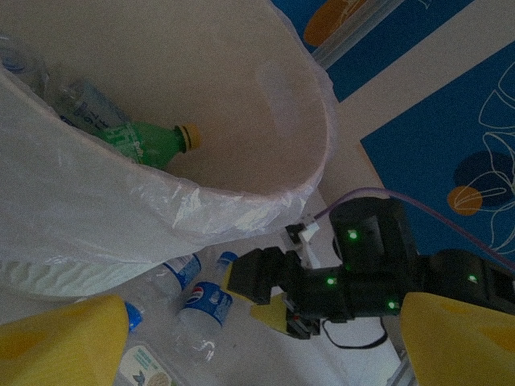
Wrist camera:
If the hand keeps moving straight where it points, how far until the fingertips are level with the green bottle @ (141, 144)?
Along the tool axis, the green bottle @ (141, 144) sits beyond the tool tip by 23.5 cm.

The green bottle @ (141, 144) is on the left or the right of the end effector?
Relative to the end effector, the green bottle @ (141, 144) falls on the left.

